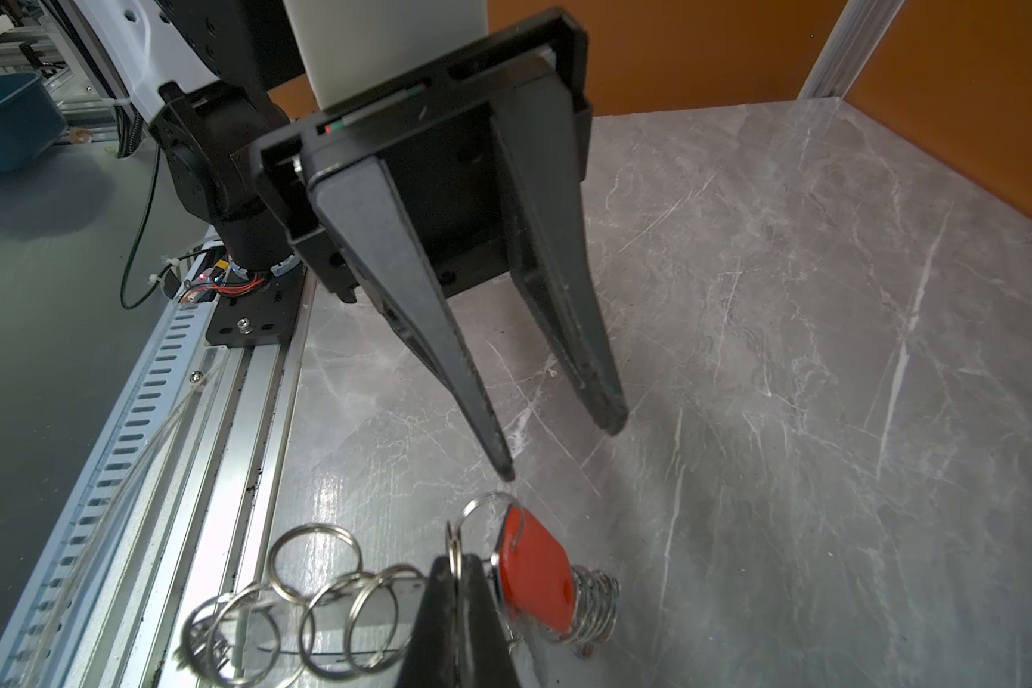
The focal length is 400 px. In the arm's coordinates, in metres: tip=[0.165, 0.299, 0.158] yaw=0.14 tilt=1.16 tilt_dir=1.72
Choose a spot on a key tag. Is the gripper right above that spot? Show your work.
Key tag: pixel (536, 576)
Where the gripper would land: (459, 645)
Error right in the picture ≈ 0.024 m
Error up in the picture ≈ 0.005 m
Picture right, in the arm's axes = (cos(yaw), sin(yaw)) = (cos(0.14), sin(0.14)) = (0.990, 0.140)
Picture up, in the arm's axes = (-sin(yaw), cos(yaw)) = (-0.140, 0.990)
Move = error right · picture right + error up · picture up = 0.024 · (0.990, 0.140) + 0.005 · (-0.140, 0.990) = (0.023, 0.008) m
New position = tip + move = (0.165, 0.299) + (0.023, 0.008) = (0.188, 0.307) m
Length of the move = √(0.023² + 0.008²) = 0.024 m
Lined up (within 0.02 m)? 0.024 ≥ 0.02, so no
